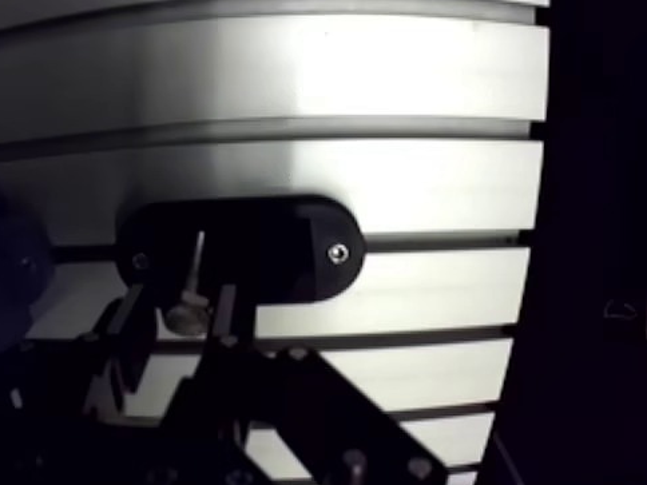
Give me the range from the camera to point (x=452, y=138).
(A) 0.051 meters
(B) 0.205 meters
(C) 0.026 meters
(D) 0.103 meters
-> (B)
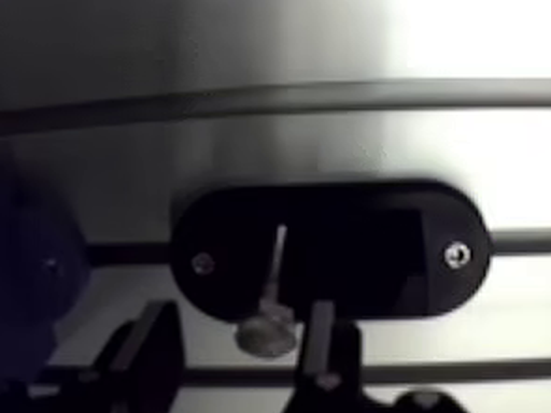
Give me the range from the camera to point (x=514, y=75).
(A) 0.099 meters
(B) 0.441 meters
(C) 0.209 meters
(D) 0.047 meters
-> (C)
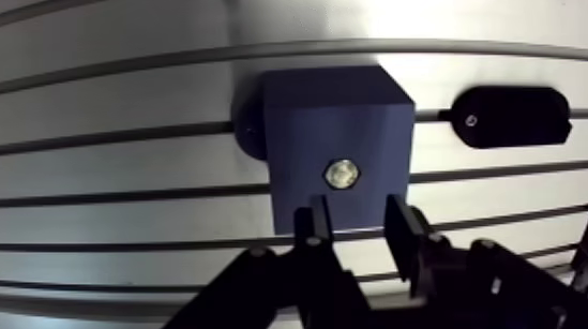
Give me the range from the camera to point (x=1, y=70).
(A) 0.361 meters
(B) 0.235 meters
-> (B)
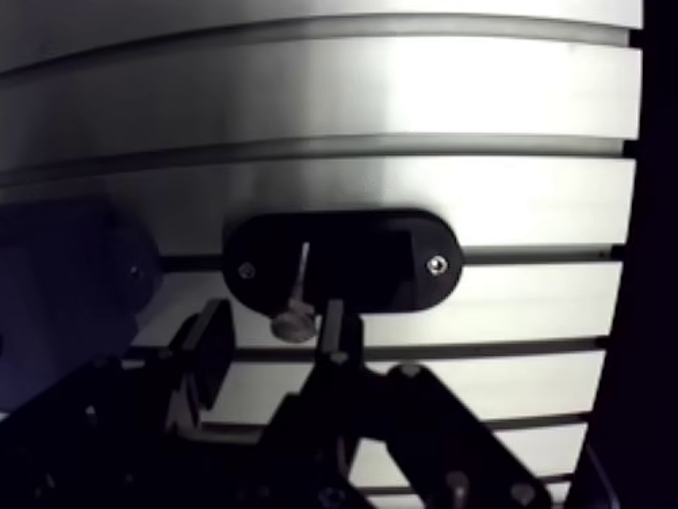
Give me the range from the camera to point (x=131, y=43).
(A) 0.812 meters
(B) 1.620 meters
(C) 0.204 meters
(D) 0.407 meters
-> (C)
